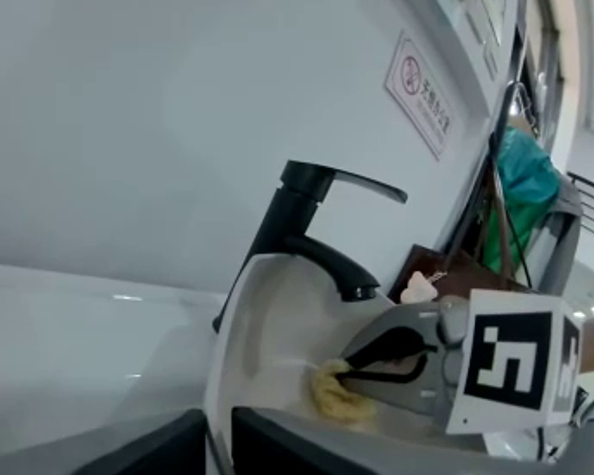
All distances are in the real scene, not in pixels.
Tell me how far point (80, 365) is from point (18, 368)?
0.04 metres

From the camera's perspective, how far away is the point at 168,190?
24.8cm

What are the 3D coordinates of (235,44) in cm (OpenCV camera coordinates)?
(-5.1, -20.4, 24.5)

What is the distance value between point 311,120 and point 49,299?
34.9 centimetres

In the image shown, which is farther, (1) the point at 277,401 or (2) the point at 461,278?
(2) the point at 461,278

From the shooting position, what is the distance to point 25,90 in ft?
0.44

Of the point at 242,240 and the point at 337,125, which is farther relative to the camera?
the point at 337,125

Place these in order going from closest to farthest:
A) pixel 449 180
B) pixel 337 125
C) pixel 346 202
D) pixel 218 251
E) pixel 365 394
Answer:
pixel 365 394
pixel 218 251
pixel 337 125
pixel 346 202
pixel 449 180

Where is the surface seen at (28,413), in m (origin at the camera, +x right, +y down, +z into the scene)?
(-0.146, 0.097, 0.074)

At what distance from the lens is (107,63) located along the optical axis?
6.89 inches

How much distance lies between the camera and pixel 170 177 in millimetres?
245

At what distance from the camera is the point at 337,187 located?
0.40 m

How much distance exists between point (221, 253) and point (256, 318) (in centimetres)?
13.4

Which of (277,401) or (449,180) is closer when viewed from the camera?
(277,401)

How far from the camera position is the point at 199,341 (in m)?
0.22

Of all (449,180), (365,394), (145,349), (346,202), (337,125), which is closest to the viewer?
(145,349)

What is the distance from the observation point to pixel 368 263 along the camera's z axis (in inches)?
21.01

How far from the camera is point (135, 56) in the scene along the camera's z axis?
0.19 m

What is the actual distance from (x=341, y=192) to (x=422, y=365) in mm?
273

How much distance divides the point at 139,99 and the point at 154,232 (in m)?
0.13

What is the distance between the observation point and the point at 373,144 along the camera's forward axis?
1.396ft

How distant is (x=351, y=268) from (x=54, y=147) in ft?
0.88

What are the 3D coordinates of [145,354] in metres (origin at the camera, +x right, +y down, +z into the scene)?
(-0.119, 0.094, 0.171)
